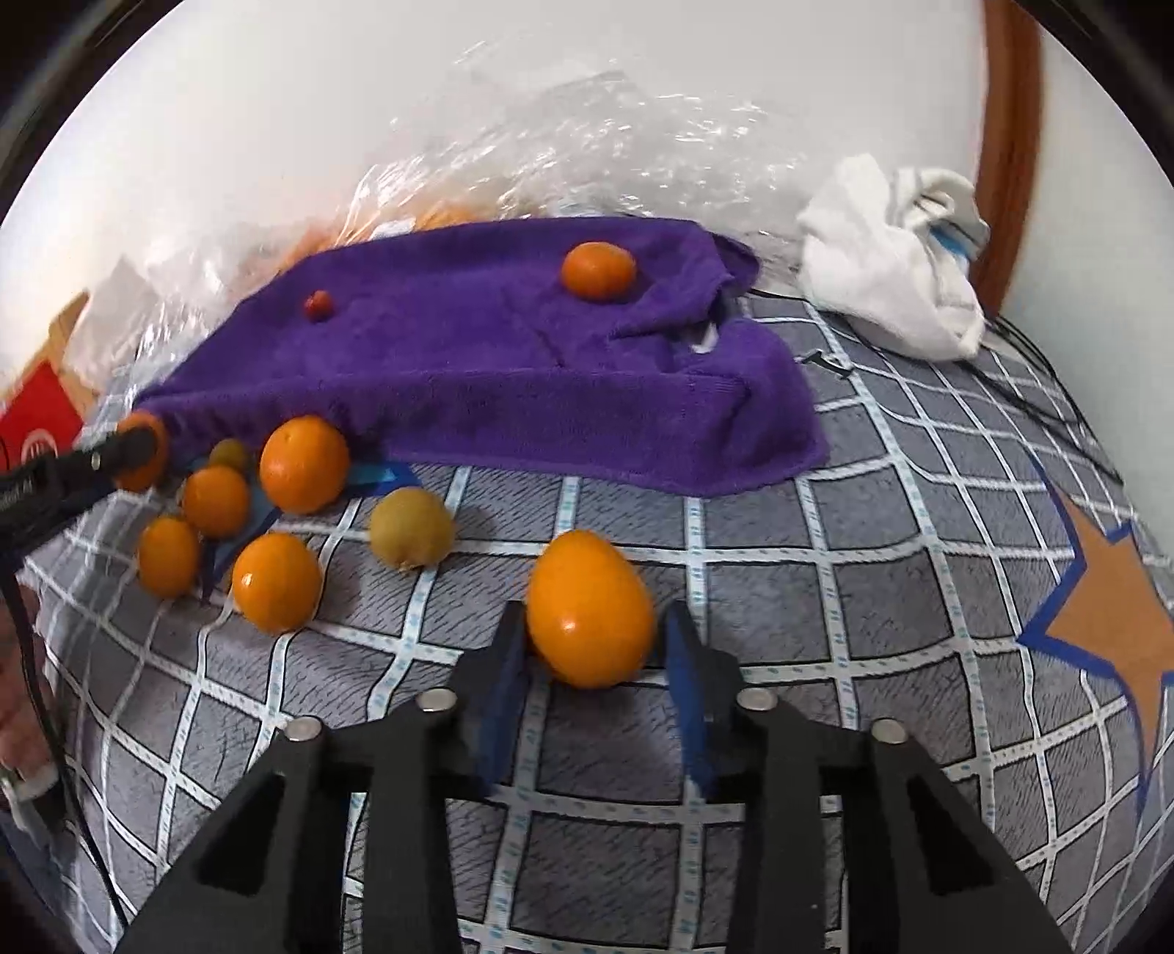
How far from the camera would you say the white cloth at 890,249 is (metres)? approximately 0.183 m
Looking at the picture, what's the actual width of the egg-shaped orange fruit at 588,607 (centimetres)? approximately 3.1 cm
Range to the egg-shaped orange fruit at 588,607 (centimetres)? approximately 10.3 cm
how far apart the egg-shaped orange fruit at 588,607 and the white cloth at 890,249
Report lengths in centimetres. approximately 24.6 cm
